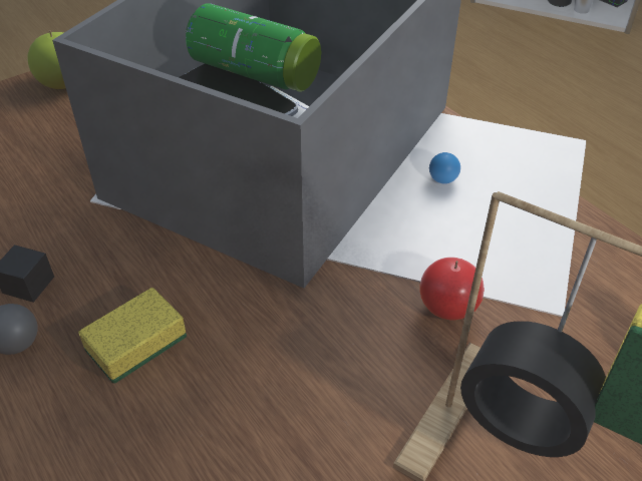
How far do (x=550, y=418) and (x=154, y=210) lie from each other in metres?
0.502

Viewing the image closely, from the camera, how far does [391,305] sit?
2.609 feet

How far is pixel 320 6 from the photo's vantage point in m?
1.046

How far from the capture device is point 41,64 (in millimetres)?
1038

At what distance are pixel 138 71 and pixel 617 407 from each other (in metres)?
0.523

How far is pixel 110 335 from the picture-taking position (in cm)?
72.4

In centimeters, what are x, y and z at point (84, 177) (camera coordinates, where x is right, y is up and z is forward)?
(-30.6, 8.1, 94.6)

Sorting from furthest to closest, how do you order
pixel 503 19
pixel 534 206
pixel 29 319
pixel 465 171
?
pixel 503 19, pixel 465 171, pixel 29 319, pixel 534 206

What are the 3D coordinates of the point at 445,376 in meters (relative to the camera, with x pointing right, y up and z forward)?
(0.125, -0.136, 0.730)

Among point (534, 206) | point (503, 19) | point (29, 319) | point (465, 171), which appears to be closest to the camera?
point (534, 206)

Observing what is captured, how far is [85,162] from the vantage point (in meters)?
0.968

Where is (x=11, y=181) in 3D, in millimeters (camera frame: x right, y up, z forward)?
(-398, 75, 940)

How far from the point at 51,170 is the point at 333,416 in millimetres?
517

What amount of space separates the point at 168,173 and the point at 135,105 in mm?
85

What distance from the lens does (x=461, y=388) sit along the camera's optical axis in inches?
22.87

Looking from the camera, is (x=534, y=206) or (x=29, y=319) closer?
(x=534, y=206)

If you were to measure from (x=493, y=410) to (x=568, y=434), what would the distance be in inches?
2.48

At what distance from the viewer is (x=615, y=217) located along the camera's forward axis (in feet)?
6.167

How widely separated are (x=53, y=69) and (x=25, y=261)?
1.224 ft

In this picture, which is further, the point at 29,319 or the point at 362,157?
the point at 362,157

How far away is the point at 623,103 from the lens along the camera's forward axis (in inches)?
88.36

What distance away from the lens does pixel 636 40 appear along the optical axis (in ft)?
8.248

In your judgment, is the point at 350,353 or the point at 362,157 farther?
the point at 362,157
